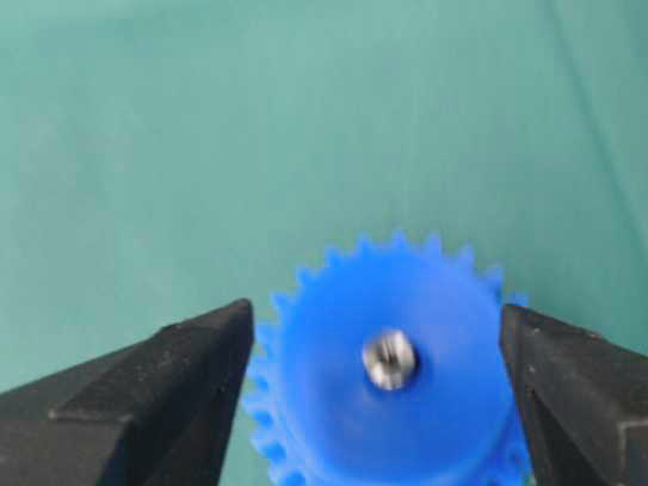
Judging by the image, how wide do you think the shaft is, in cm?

1.2 centimeters

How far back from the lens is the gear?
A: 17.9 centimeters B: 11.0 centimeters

A

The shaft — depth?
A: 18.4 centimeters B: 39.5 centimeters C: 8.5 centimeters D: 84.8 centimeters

A

